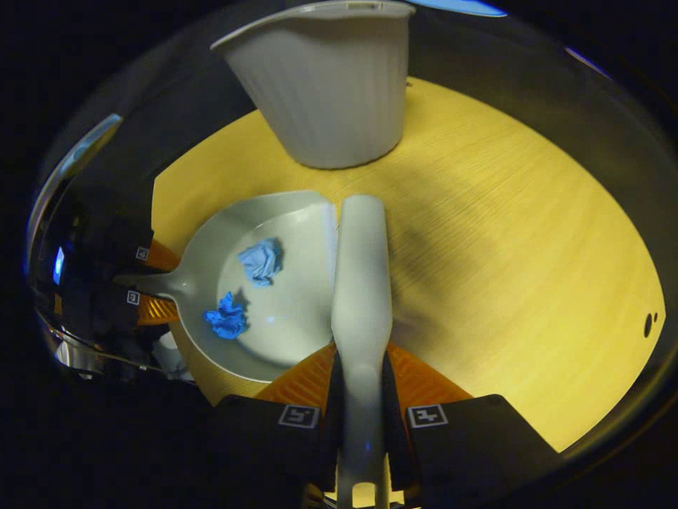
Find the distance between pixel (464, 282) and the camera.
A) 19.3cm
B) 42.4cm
A) 19.3cm
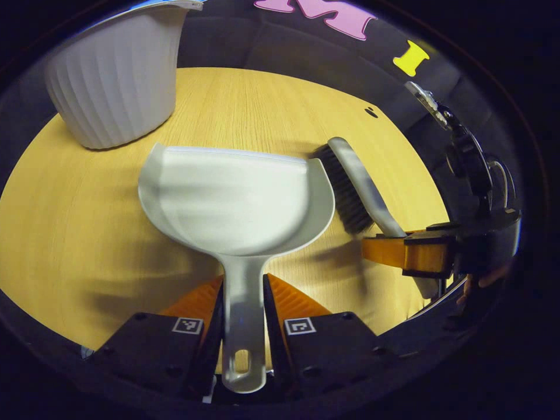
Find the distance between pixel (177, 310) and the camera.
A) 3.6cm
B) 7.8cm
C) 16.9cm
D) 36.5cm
B) 7.8cm
